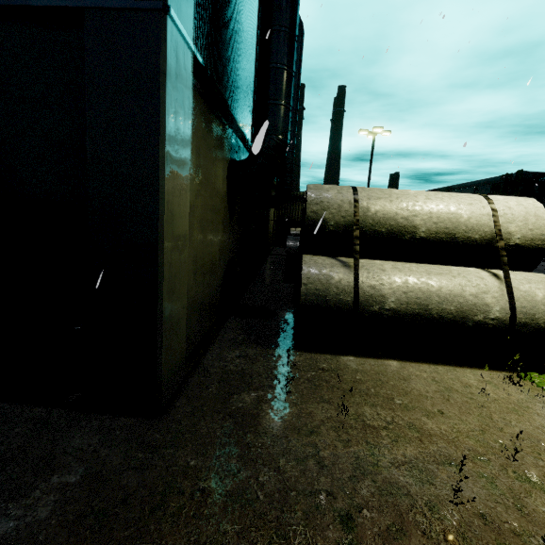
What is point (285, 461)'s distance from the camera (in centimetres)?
364

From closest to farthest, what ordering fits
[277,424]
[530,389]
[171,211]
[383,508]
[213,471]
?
[383,508]
[213,471]
[171,211]
[277,424]
[530,389]

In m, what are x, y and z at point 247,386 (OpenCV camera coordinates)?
(-0.43, 1.90, 5.13)

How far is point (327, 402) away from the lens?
486 centimetres

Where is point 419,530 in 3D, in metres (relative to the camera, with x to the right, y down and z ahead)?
(1.39, 2.45, 2.97)

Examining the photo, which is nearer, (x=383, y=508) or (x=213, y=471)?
(x=383, y=508)

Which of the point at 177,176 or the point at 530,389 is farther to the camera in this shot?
the point at 530,389

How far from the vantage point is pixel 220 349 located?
640 cm

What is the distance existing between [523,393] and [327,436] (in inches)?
161

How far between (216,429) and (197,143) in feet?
15.2

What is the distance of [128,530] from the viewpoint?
275 centimetres

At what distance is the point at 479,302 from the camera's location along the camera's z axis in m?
6.26

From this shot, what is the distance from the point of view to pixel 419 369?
6.20 meters

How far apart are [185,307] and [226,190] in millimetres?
4146

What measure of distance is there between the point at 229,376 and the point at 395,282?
12.8ft

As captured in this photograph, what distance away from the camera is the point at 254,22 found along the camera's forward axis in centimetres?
975

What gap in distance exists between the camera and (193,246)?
18.6ft

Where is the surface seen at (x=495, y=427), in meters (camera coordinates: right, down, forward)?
(3.29, 2.29, 4.56)

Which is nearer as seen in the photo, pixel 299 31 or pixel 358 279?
pixel 358 279

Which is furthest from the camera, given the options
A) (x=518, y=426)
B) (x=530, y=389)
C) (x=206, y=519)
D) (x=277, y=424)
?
(x=530, y=389)

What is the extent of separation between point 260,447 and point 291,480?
0.57 metres

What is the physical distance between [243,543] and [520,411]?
485 cm

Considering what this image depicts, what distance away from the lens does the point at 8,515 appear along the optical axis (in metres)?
2.79
